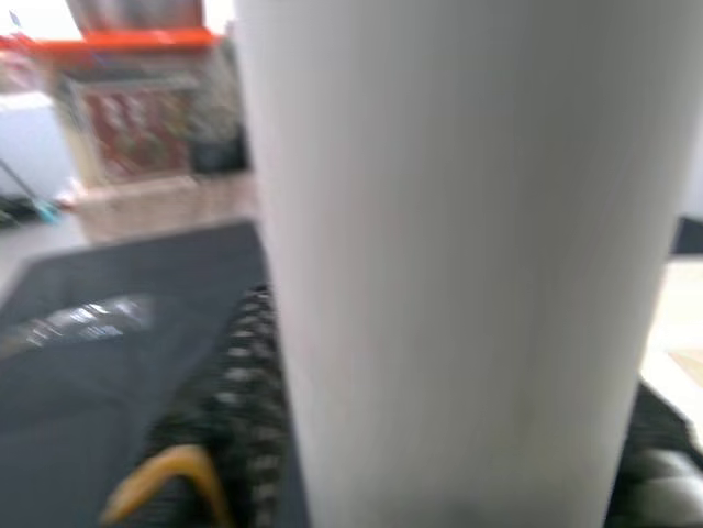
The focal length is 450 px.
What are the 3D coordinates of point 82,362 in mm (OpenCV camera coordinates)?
(-206, 79, 331)

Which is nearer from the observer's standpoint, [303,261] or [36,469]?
[303,261]

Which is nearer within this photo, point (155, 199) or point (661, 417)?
point (661, 417)

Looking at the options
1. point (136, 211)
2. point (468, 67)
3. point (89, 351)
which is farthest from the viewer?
point (136, 211)

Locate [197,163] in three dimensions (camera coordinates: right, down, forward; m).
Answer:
(-0.293, -0.176, 0.820)

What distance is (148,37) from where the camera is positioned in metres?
0.746

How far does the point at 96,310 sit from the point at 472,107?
43.7 centimetres

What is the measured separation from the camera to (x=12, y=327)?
378mm

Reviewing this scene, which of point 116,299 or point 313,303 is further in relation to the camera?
point 116,299

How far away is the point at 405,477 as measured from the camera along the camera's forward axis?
5.9 cm

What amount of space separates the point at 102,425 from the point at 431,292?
0.978 feet

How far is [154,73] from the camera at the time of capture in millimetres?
767

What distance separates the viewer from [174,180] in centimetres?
82.4

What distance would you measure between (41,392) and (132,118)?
606mm

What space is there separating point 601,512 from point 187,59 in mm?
880

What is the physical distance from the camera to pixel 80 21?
0.732 m

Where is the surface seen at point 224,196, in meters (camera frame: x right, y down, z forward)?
(-0.251, -0.119, 0.852)

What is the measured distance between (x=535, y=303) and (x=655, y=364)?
27.3cm

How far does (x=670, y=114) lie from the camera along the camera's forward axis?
0.137ft

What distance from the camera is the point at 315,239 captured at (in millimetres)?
51

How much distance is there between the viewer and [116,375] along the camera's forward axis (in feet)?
1.039

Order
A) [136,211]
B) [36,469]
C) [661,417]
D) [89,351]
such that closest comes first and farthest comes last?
[661,417] → [36,469] → [89,351] → [136,211]
